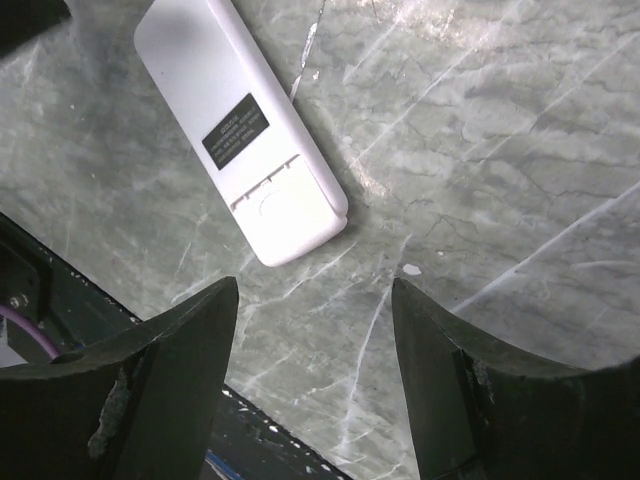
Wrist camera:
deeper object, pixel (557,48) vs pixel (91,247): pixel (91,247)
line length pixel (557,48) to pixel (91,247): 29.5 centimetres
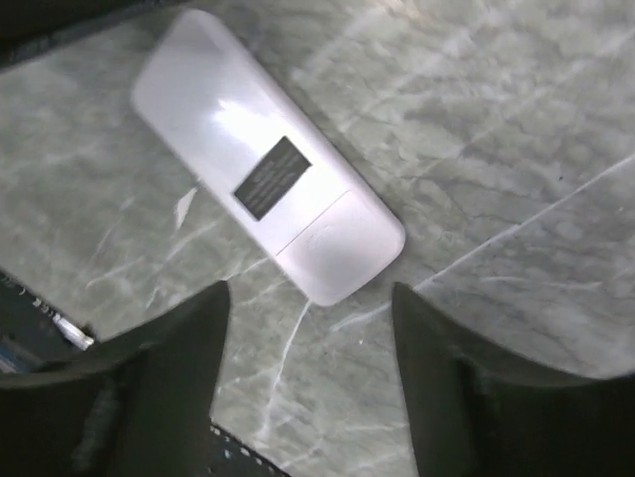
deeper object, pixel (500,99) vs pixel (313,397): pixel (313,397)
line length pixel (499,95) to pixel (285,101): 8.5 centimetres
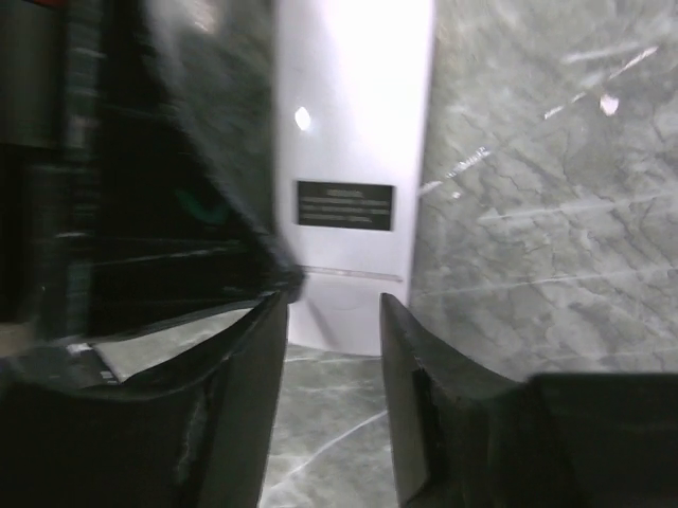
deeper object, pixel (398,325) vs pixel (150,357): pixel (150,357)
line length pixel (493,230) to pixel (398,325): 7.8 centimetres
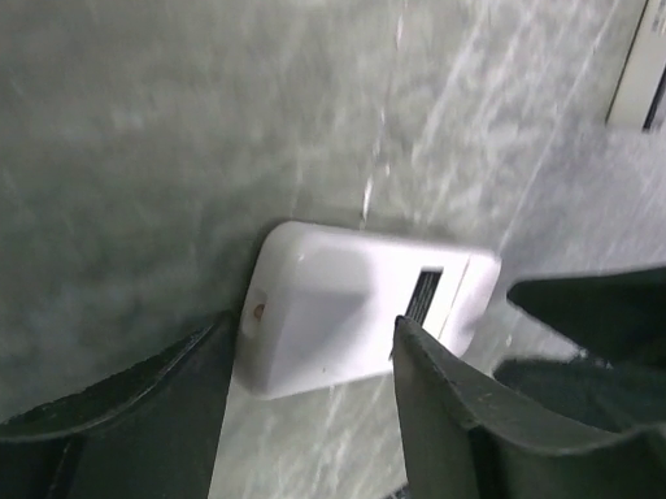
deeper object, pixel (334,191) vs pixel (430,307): pixel (430,307)
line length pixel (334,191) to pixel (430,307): 6.5 centimetres
